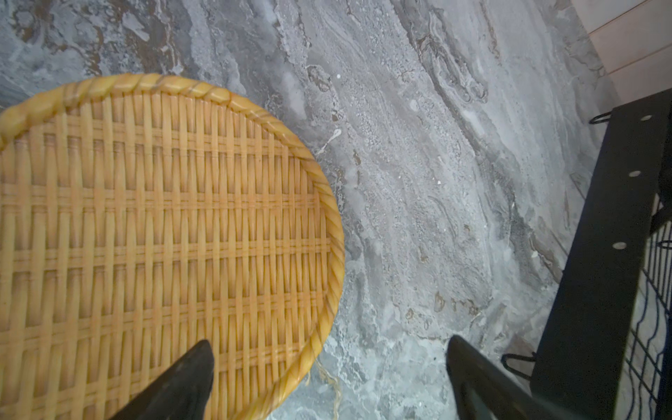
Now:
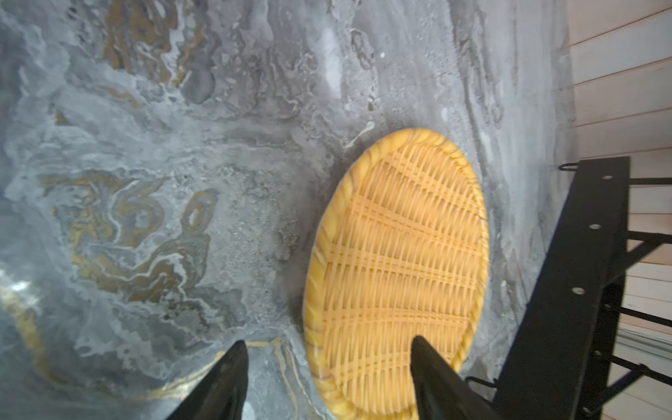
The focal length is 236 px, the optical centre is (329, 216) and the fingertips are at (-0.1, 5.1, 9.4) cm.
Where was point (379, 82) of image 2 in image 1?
[340, 97]
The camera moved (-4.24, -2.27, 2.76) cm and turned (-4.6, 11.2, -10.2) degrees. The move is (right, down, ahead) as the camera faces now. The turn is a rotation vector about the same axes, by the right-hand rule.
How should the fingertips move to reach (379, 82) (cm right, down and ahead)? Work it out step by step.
Same point in image 1: (340, 97)
Lens distortion: small
Without the rotation = (340, 97) rotated by (4.6, -11.2, 10.2) degrees = (317, 72)
Shift in x = 317 − 379 = -62 px
Pixels from centre = 317 − 329 = -12 px
Depth = (focal length × move right − pixels from centre × move ahead) / shift = (236 × (-4.24) − (-12) × 2.76) / (-62) = (-1000.64 − (-33.12)) / (-62) = -967.52 / (-62) = 15.6 cm
Right of the camera ≈ 3.4 cm
Down from the camera ≈ -8.3 cm
From the fingertips = (right, down, depth) − fingertips = (3.4, -8.3, 15.6) − (-0.1, 5.1, 9.4) = (3.5, -13.4, 6.2) cm
Between the fingers? no
